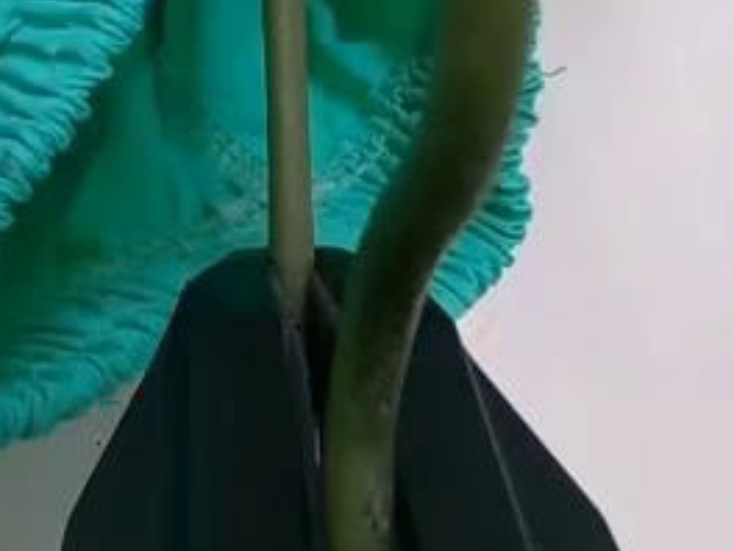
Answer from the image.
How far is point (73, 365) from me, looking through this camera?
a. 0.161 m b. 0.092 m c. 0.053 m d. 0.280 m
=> b
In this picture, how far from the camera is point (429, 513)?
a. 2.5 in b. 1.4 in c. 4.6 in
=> a
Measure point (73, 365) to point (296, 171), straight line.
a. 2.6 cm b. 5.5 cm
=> a
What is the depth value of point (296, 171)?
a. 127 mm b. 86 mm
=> b
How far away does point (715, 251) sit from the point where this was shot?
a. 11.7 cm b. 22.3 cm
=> b
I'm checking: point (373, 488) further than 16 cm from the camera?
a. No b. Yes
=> a
